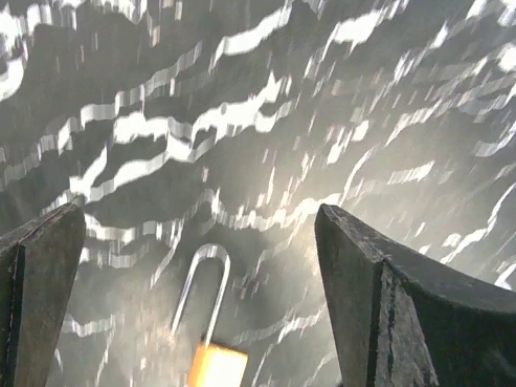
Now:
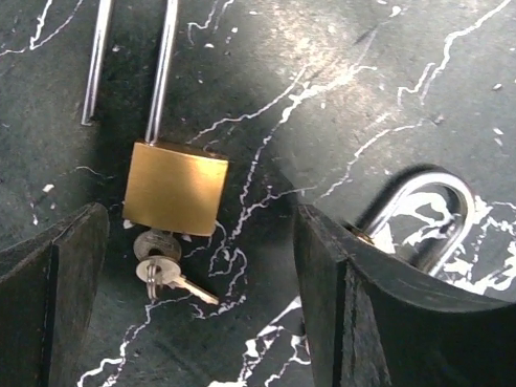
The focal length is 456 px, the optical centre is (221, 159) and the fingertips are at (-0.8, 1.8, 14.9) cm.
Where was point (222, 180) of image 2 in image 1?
[244, 368]
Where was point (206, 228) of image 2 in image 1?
out of view
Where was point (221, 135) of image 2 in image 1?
[245, 339]
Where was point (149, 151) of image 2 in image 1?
[205, 348]
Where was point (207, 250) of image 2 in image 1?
out of view
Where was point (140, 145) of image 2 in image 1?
[200, 347]
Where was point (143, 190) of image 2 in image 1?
[199, 371]
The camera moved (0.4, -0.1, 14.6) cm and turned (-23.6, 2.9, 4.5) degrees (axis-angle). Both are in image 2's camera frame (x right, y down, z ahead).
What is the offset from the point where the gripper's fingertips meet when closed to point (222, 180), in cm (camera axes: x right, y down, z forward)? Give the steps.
Same point in image 1: (244, 368)
Lens distortion: small, but the point shifts too little to triangulate reliably
Depth ≈ 14.2 cm
Right of the camera = (x − centre x) × depth ÷ focal length = (222 − 221) × 14.2 ÷ 456 = 0.0 cm
Down from the camera = (y − centre y) × depth ÷ focal length = (180 − 159) × 14.2 ÷ 456 = 0.7 cm
From the fingertips = (right, down, depth) − fingertips = (0.0, 0.7, 14.2) − (-0.8, 1.8, 14.9) = (0.8, -1.1, -0.7) cm
Is that point where the fingertips would close? maybe
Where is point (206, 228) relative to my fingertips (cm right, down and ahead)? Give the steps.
Same point in image 1: out of view, so can't triangulate
Depth ≈ 14.5 cm
Right of the camera = (x − centre x) × depth ÷ focal length = (206 − 221) × 14.5 ÷ 456 = -0.5 cm
Down from the camera = (y − centre y) × depth ÷ focal length = (228 − 159) × 14.5 ÷ 456 = 2.2 cm
From the fingertips = (right, down, depth) − fingertips = (-0.5, 2.2, 14.5) − (-0.8, 1.8, 14.9) = (0.3, 0.4, -0.4) cm
Is that point where the fingertips would close? yes
